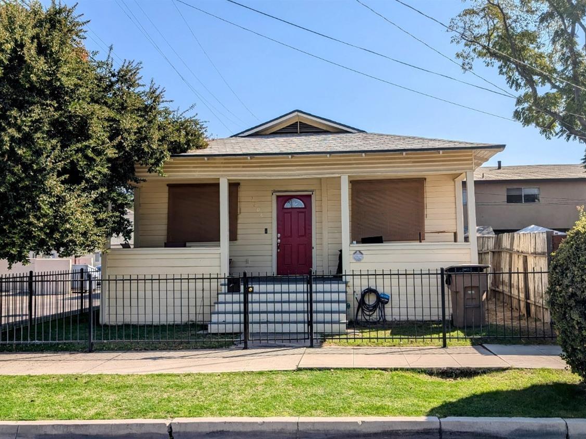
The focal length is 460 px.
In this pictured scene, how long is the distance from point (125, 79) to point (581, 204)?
2691 cm

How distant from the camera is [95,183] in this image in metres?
9.14

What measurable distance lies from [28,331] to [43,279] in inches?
57.1

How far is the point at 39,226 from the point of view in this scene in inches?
314

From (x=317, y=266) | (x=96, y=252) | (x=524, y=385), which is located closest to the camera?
(x=524, y=385)

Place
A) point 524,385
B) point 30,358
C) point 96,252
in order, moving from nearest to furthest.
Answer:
point 524,385, point 30,358, point 96,252

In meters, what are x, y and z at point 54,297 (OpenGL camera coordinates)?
(-10.49, -3.45, -20.76)

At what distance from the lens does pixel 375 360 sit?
279 inches

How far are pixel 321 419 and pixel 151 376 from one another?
2.90 m

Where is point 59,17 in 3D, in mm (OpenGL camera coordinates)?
(-4482, 3889, -9082)

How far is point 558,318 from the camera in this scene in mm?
5262

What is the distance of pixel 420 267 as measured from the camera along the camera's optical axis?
34.5ft

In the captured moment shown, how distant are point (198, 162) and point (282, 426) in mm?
7430

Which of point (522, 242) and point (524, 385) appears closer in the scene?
point (524, 385)

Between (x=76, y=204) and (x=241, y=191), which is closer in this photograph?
(x=76, y=204)

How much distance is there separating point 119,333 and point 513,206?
2528 centimetres

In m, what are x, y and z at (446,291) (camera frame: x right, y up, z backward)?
(3.47, -1.63, -10.37)

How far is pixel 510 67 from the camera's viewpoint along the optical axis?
24648 mm

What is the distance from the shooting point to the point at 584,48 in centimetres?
2353

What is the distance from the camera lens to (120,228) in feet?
34.1

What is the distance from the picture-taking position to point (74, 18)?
31.6 feet

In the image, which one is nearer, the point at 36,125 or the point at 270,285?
the point at 36,125

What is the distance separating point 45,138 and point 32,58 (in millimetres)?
1414
